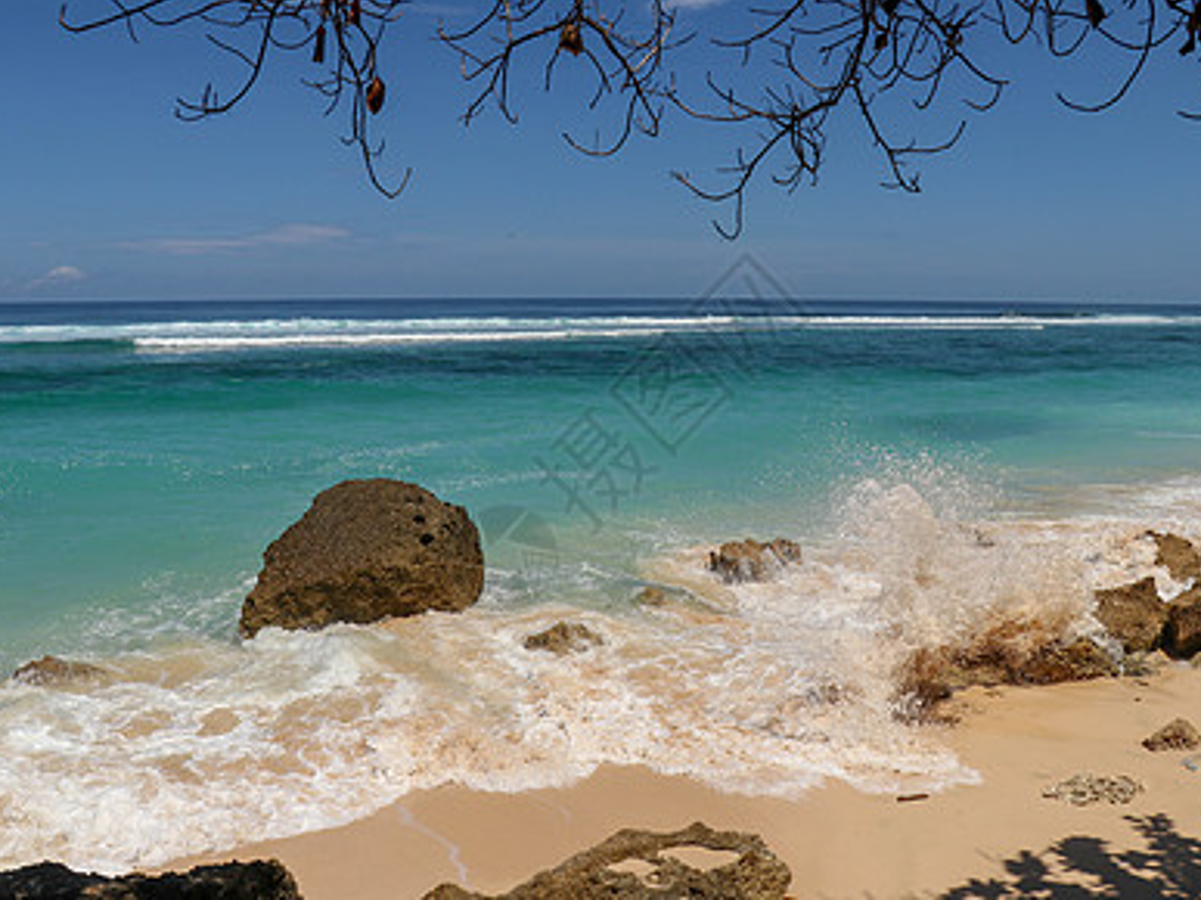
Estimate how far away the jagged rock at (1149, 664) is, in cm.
611.7
